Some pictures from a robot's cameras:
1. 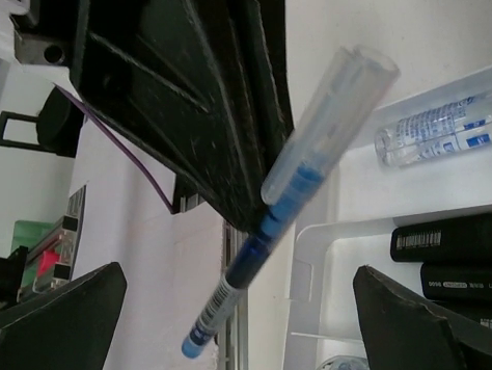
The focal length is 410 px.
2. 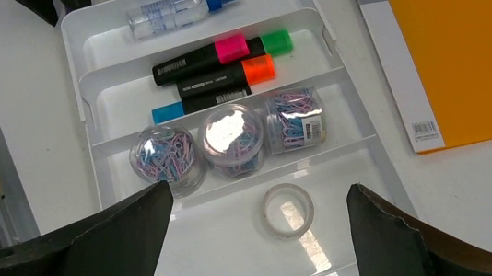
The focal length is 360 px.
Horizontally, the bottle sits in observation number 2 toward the left.
